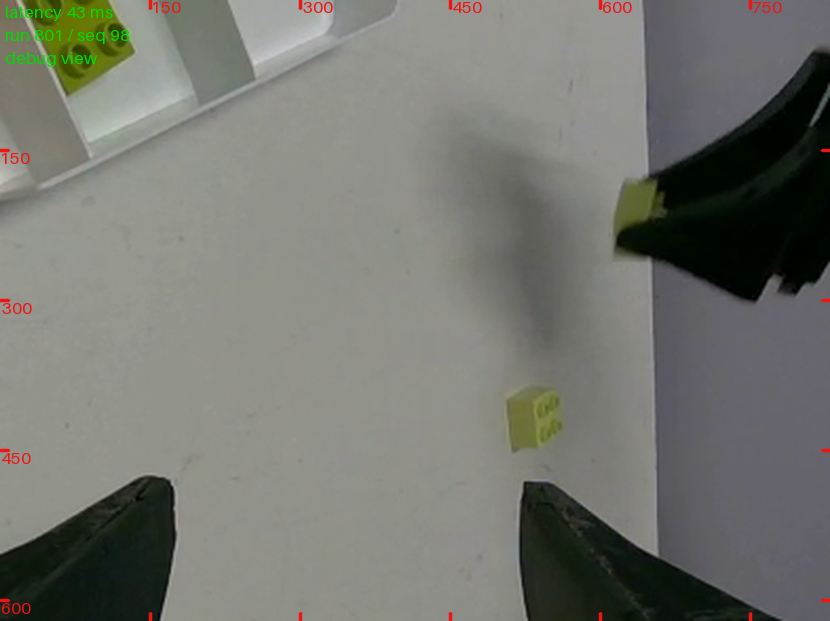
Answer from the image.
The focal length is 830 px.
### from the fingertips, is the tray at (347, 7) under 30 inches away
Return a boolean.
true

